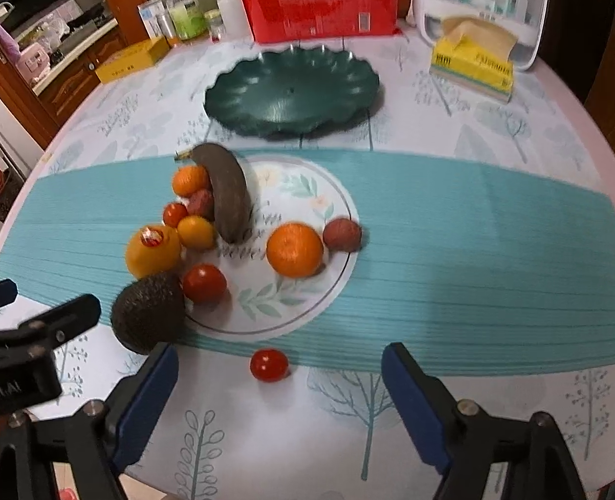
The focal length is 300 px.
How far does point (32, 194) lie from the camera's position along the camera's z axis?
1.232 feet

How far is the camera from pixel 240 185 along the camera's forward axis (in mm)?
270

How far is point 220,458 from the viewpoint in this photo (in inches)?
7.15

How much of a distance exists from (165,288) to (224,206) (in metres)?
0.091

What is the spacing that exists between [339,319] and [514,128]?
362mm

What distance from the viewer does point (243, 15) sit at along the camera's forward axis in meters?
0.487

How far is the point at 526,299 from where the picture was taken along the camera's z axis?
218mm

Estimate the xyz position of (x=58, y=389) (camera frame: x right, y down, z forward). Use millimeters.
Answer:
(-87, 49, 69)

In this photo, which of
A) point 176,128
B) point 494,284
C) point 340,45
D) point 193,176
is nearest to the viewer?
point 494,284

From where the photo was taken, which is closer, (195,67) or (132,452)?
(132,452)

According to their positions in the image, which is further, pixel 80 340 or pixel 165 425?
pixel 80 340

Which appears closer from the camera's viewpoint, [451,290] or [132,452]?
[132,452]

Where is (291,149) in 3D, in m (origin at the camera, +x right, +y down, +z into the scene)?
(-0.016, -0.113, 0.324)

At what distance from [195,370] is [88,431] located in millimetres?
175

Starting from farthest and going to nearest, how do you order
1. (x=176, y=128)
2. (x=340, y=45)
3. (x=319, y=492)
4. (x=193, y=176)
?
(x=340, y=45), (x=176, y=128), (x=193, y=176), (x=319, y=492)

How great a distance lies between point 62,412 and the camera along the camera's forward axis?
0.645 feet

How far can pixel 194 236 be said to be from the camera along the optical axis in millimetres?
252

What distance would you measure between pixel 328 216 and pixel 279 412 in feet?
0.573

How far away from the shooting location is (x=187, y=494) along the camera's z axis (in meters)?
0.165

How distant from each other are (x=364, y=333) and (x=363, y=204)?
4.79 inches

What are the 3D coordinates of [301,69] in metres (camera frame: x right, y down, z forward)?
(-0.003, -0.282, 0.405)

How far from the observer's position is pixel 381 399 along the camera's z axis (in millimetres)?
197

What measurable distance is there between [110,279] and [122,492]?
0.282m
